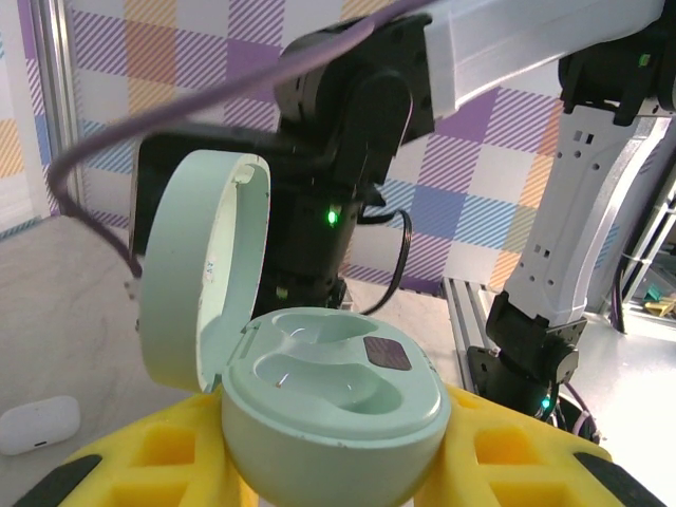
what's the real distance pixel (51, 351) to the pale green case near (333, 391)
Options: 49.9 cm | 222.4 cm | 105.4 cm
49.9 cm
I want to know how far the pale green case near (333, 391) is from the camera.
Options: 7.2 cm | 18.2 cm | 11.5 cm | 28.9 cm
7.2 cm
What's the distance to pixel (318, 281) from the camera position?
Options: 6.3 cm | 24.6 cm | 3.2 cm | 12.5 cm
24.6 cm
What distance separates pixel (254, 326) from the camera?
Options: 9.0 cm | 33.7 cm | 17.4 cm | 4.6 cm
9.0 cm
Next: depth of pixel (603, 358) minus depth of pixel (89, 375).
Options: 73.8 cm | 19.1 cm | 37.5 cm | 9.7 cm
19.1 cm
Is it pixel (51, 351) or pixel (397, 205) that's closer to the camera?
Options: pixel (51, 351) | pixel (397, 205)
pixel (51, 351)
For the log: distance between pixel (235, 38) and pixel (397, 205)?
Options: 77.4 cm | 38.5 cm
38.5 cm
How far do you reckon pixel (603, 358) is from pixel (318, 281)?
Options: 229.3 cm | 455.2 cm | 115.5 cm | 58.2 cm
58.2 cm
